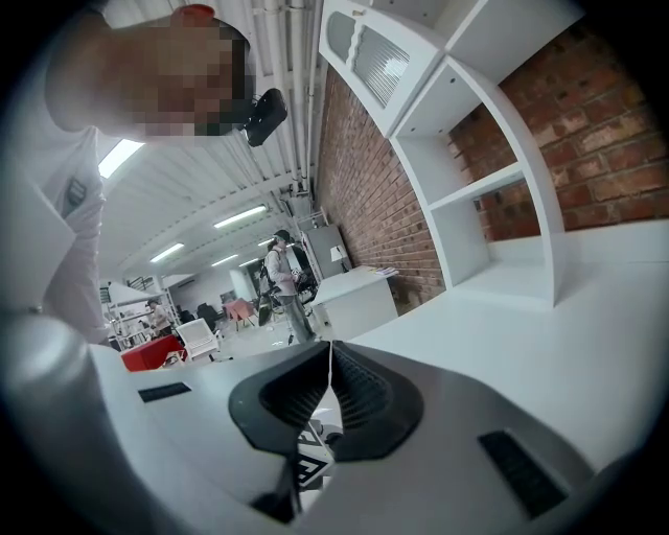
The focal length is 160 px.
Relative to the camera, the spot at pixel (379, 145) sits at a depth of 0.86 m.
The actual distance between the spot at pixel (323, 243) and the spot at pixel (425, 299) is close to 1.71 m.
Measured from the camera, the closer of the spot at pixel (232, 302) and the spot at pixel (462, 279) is the spot at pixel (462, 279).
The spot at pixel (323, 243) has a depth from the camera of 2.40 m.
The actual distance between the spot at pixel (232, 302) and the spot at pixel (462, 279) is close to 4.60 m.
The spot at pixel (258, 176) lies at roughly 2.56 m from the camera.
